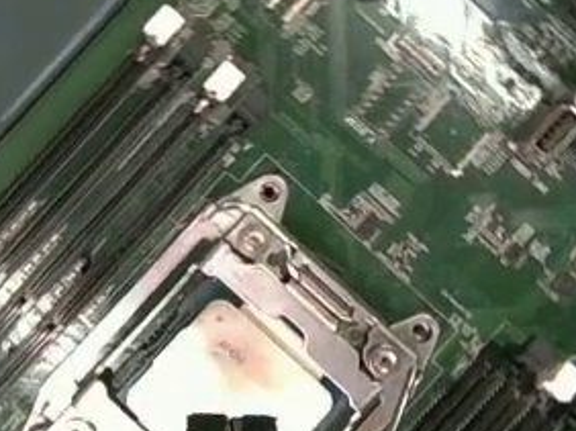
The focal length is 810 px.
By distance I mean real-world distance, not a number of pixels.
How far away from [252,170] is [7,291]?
7.3cm

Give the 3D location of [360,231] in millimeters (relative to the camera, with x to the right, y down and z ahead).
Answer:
(19, 4, 224)

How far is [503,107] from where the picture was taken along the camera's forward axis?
227 mm

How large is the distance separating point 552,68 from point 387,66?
0.04 m

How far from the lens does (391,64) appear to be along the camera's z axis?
0.22 metres

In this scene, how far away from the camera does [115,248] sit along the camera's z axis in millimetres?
214

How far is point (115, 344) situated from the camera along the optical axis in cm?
21.6

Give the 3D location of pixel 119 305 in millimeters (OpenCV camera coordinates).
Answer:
(-45, 24, 216)

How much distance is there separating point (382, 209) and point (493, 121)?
38mm

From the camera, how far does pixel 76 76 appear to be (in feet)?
0.69

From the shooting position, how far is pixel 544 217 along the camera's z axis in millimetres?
231

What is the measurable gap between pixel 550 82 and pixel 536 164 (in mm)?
22

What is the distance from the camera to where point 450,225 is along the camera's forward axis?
0.746 feet

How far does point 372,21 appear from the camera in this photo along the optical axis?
0.22 m

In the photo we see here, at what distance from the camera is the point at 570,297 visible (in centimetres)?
23.3

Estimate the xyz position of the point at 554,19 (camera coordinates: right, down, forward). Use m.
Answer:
(0.072, -0.054, 0.227)

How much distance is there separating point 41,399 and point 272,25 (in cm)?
11.8
